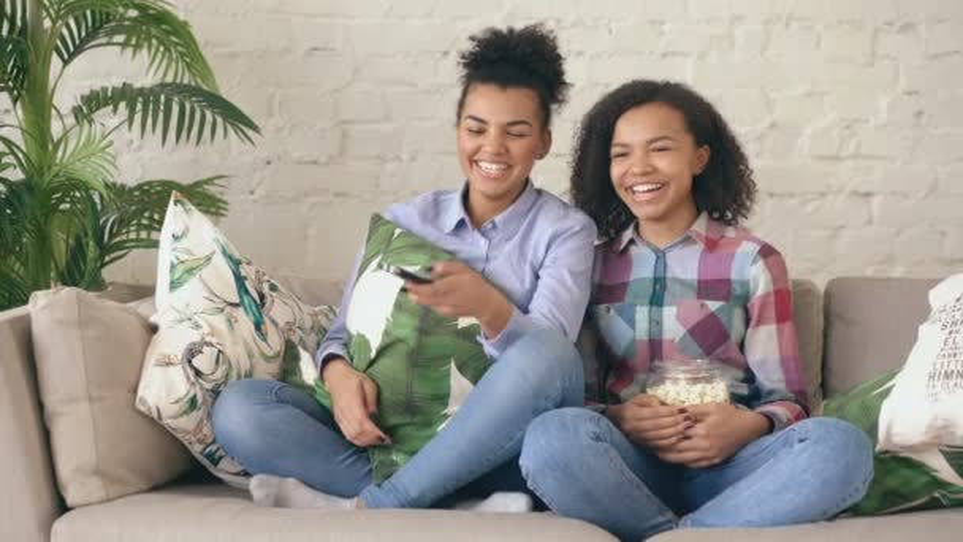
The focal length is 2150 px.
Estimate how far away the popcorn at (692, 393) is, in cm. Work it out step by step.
Opposite edges: (646, 393), (730, 393)
Actual size ≈ 12.8 cm
Size in pixels = 730 - 646 = 84 px
Depth = focal length · actual size / size in pixels = 2150 · 12.8 / 84 = 327.6 cm
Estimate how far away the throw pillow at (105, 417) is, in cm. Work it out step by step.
Opposite edges: (75, 288), (127, 495)
Actual size ≈ 32.9 cm
Size in pixels = √((127 - 75)² + (495 - 288)²) = 213 px
Depth = focal length · actual size / size in pixels = 2150 · 32.9 / 213 = 332.1 cm
